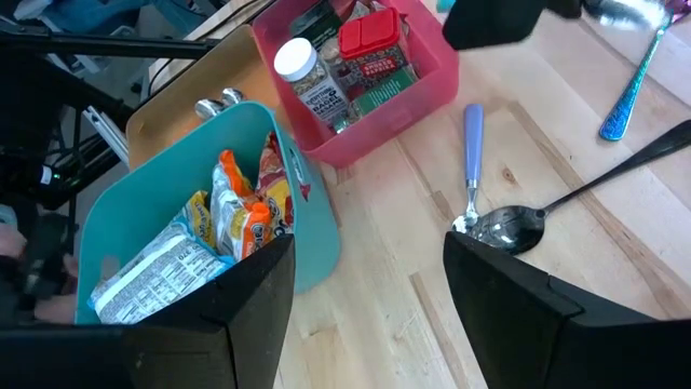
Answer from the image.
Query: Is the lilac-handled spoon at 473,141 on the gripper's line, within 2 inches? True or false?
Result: false
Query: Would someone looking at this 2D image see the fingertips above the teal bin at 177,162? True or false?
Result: False.
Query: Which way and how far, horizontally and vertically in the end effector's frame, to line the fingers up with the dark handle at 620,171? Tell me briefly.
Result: You'd move 8.8 inches right and 1.2 inches down.
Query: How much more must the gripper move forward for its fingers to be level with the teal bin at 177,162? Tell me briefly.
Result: 11.5 inches along the approach axis.
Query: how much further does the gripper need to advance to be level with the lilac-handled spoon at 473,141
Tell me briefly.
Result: About 10.0 inches along the axis.
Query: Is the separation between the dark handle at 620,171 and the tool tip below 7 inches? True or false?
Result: false
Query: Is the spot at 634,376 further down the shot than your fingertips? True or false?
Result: True.
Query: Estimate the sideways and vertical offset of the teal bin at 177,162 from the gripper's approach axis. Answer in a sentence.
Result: It's 7.9 inches left and 2.1 inches down in the gripper's frame.
